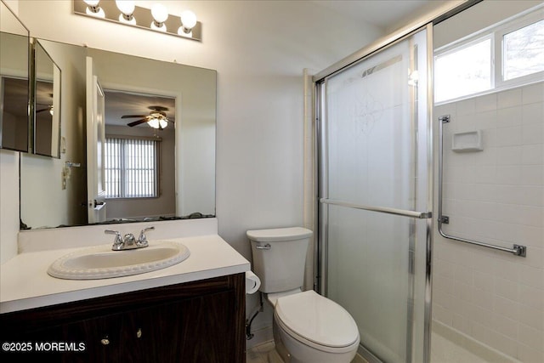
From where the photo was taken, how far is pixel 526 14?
64.0 inches

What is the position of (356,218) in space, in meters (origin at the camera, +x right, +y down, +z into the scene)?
(0.55, 0.24, 1.72)

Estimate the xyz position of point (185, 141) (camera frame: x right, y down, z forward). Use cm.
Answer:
(-53, -25, 163)

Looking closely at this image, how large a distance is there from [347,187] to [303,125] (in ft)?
1.95

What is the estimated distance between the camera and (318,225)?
2072 mm

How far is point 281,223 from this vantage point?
195cm

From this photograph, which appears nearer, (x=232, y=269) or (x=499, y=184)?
(x=232, y=269)

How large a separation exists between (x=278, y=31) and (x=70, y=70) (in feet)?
4.37

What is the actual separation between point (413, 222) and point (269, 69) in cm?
137

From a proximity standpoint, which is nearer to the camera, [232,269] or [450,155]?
[232,269]

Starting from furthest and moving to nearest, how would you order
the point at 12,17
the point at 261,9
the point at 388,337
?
the point at 261,9 > the point at 388,337 > the point at 12,17

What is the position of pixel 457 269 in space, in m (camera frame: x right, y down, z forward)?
(1.39, 0.66, 1.97)

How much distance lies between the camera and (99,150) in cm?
142

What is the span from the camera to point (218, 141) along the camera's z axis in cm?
173

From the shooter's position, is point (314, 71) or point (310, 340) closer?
point (310, 340)

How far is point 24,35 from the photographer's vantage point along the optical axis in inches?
47.2

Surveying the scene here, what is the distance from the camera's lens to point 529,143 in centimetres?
159

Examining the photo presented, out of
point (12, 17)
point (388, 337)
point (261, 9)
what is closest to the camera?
point (12, 17)

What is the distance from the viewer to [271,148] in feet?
6.28

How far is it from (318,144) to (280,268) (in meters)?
0.96

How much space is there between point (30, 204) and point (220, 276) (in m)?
0.99

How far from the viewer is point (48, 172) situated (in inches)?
51.1

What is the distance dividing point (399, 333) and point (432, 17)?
1.58m
